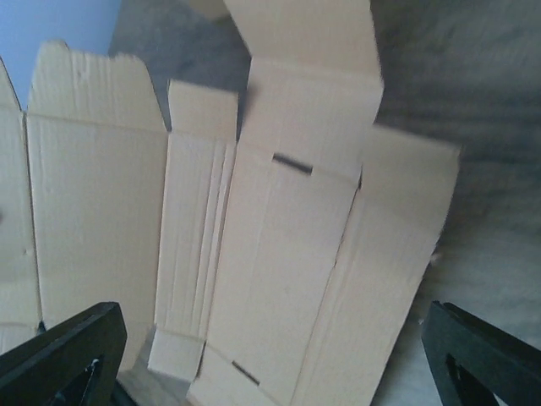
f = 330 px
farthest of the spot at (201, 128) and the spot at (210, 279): the spot at (210, 279)
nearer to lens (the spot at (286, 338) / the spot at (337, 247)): the spot at (337, 247)
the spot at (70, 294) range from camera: 0.270 m
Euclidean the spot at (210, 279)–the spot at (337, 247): 0.120 m
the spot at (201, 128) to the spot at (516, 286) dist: 0.203 m
